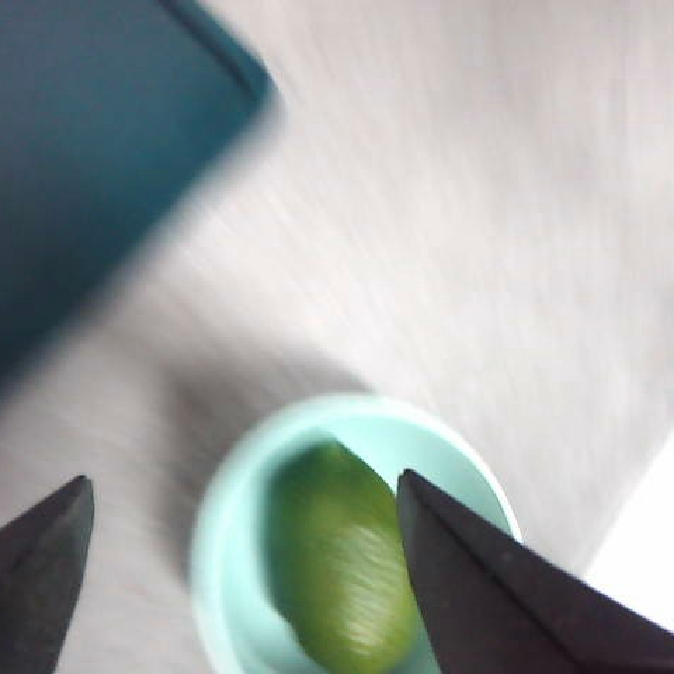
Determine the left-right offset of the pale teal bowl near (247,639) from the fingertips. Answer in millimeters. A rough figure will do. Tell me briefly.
Should be 1 mm left.
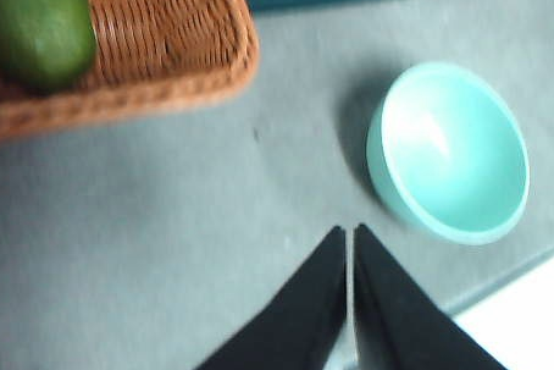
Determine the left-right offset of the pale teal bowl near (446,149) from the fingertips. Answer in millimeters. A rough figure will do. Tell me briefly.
Should be 73 mm right.
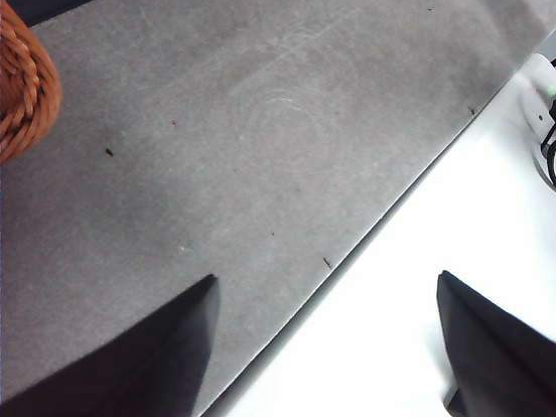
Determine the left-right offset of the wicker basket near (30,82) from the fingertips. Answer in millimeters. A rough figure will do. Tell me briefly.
Should be 136 mm left.
